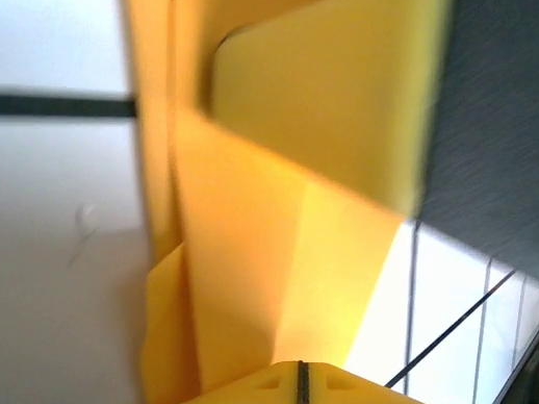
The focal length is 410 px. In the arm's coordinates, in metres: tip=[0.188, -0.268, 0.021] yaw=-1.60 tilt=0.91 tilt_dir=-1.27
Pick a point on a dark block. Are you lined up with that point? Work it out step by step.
Dark block: at (534, 116)
Where the gripper would land if lowered vertically: (265, 363)
Gap right in the picture ≈ 0.001 m
Gap up in the picture ≈ 0.056 m
Picture right, in the arm's axes = (cos(yaw), sin(yaw)) = (cos(-1.60), sin(-1.60)) = (-0.029, -1.000)
Picture up, in the arm's axes = (-sin(yaw), cos(yaw)) = (1.000, -0.029)
Move = gap right * picture right + gap up * picture up = 0.001 * (-0.029, -1.000) + 0.056 * (1.000, -0.029) = (0.056, -0.003) m
Target = tip + move = (0.188, -0.268) + (0.056, -0.003) = (0.244, -0.271) m
Distance to move = sqrt(0.056^2 + (-0.003)^2) = 0.056 m
Lined up (within 0.02 m)? 0.056 >= 0.02, so no
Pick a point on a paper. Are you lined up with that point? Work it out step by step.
Paper: at (248, 240)
Where the gripper would land if lowered vertically: (265, 363)
Gap right in the picture ≈ -0.005 m
Gap up in the picture ≈ 0.032 m
Picture right, in the arm's axes = (cos(yaw), sin(yaw)) = (cos(-1.60), sin(-1.60)) = (-0.029, -1.000)
Picture up, in the arm's axes = (-sin(yaw), cos(yaw)) = (1.000, -0.029)
Move = gap right * picture right + gap up * picture up = -0.005 * (-0.029, -1.000) + 0.032 * (1.000, -0.029) = (0.032, 0.004) m
Target = tip + move = (0.188, -0.268) + (0.032, 0.004) = (0.220, -0.264) m
Distance to move = sqrt(0.032^2 + 0.004^2) = 0.032 m
Lined up (within 0.02 m)? 0.032 >= 0.02, so no
